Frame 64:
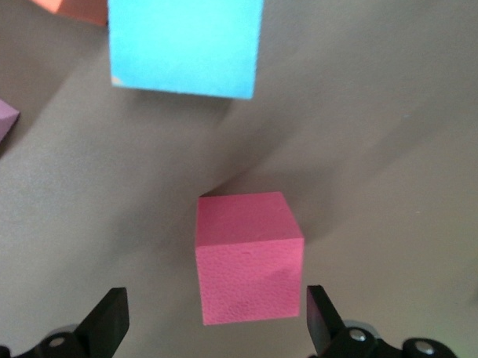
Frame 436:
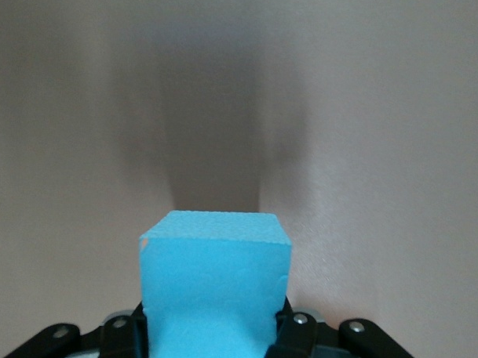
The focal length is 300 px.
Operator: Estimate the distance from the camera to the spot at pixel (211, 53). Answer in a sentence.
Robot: It's 8.3 in away.
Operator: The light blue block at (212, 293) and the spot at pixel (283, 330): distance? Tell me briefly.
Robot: roughly 1.1 in
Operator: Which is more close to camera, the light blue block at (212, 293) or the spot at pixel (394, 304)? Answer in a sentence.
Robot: The closer one is the light blue block at (212, 293).
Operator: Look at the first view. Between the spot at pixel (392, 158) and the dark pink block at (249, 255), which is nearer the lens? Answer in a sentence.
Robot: The dark pink block at (249, 255) is in front.
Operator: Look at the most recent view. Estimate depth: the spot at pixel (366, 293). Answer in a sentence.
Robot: It's 8.9 in away.
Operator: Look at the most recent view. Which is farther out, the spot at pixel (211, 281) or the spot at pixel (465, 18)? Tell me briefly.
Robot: The spot at pixel (465, 18).
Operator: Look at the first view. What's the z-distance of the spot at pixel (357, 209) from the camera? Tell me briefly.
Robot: Approximately 9.1 in.
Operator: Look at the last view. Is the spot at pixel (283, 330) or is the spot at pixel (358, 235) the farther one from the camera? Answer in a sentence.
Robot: That would be the spot at pixel (358, 235).
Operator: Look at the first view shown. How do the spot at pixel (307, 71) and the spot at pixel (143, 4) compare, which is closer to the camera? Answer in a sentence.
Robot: Pretty sure it's the spot at pixel (143, 4).
